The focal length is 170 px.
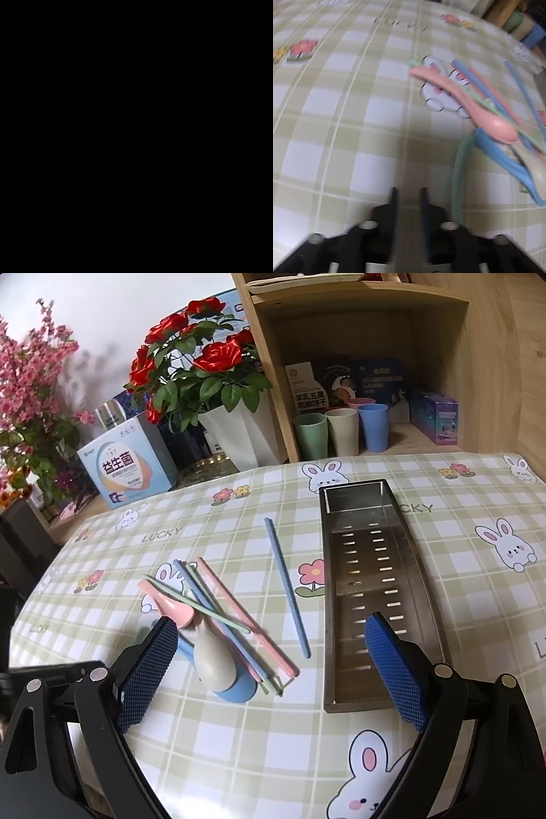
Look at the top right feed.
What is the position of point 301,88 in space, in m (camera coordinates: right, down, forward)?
(-0.117, -0.055, 0.158)

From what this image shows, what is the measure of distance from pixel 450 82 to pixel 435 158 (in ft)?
0.281

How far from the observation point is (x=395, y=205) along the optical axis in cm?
9.4

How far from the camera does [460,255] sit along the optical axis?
2.29 inches

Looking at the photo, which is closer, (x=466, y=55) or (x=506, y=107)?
(x=506, y=107)

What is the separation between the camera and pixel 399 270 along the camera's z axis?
0.360 feet

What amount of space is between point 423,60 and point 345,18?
0.163m

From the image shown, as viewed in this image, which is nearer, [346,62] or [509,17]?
[346,62]

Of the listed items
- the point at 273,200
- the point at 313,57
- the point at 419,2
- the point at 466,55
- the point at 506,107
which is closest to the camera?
the point at 273,200

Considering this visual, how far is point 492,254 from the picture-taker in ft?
0.193

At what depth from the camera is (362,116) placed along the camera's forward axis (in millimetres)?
160

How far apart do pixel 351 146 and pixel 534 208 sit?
0.224 m

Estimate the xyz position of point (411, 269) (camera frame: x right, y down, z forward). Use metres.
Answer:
(0.002, 0.108, 0.112)

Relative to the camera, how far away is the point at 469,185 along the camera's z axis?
0.156 m

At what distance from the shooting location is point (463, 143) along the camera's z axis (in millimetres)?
175

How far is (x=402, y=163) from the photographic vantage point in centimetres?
15.0

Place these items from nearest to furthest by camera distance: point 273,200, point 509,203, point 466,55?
point 273,200 < point 509,203 < point 466,55

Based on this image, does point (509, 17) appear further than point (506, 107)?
Yes

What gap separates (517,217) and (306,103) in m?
0.260

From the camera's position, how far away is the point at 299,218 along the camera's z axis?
10.8cm

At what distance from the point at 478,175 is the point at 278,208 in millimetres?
190

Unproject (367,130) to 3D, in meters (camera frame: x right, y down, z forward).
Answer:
(-0.039, -0.005, 0.156)

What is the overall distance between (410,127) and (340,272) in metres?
0.138
